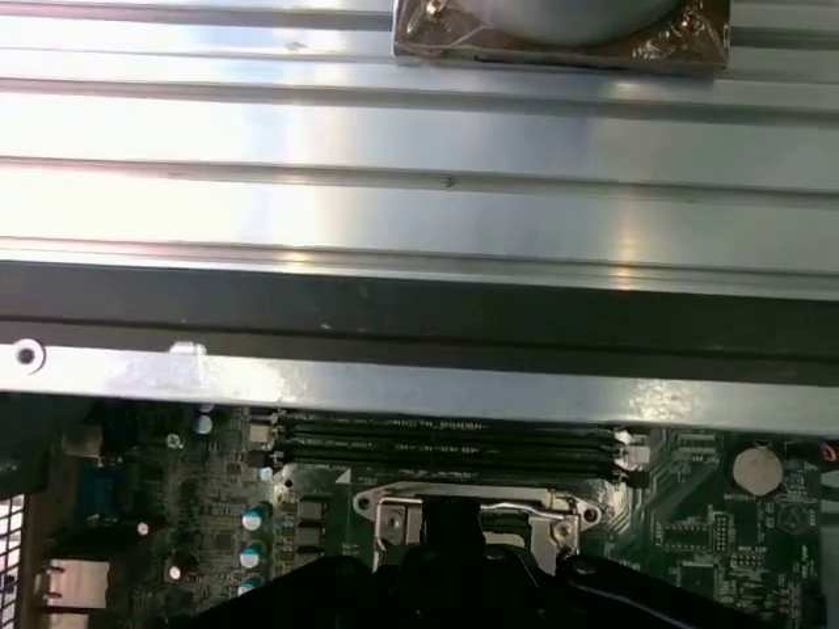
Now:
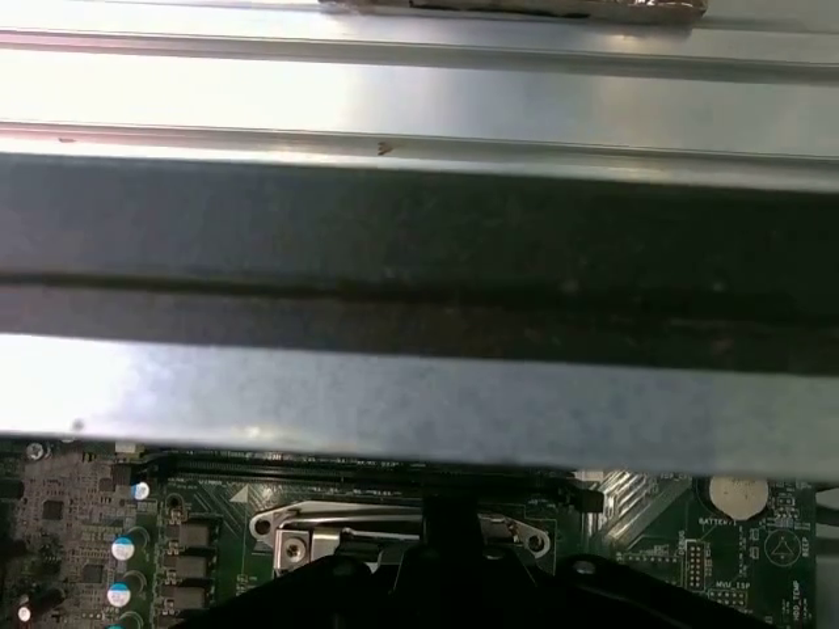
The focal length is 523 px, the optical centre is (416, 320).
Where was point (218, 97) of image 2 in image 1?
[309, 139]
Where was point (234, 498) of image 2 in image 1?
[338, 480]
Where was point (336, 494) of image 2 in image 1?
[424, 476]
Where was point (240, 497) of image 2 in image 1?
[344, 478]
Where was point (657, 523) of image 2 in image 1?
[690, 498]
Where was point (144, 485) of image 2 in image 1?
[269, 469]
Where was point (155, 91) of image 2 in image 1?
[255, 133]
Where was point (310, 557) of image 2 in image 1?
[406, 527]
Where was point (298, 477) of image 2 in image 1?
[391, 462]
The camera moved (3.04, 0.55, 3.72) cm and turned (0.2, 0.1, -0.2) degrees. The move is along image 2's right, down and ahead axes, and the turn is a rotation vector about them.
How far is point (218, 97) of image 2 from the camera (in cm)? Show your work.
Same point in image 1: (309, 139)
Lens distortion: small
Without the rotation = (309, 139) rotated by (-0.2, -0.1, 0.2) degrees = (309, 141)
Shift in x = 309 − 218 = 91 px
Pixels from centre = 309 − 416 = -107 px
Depth = (focal length × move right − pixels from centre × move ahead) / shift = (523 × 3.04 − (-107) × 3.72) / 91 = (1589.92 − (-398.04)) / 91 = 1987.96 / 91 = 21.8 cm
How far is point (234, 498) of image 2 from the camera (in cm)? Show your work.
Same point in image 1: (338, 480)
Lens distortion: small
Without the rotation = (338, 480) rotated by (-0.2, -0.1, 0.2) degrees = (336, 482)
Shift in x = 336 − 234 = 102 px
Pixels from centre = 336 − 416 = -80 px
Depth = (focal length × move right − pixels from centre × move ahead) / shift = (523 × 3.04 − (-80) × 3.72) / 102 = (1589.92 − (-297.6)) / 102 = 1887.52 / 102 = 18.5 cm
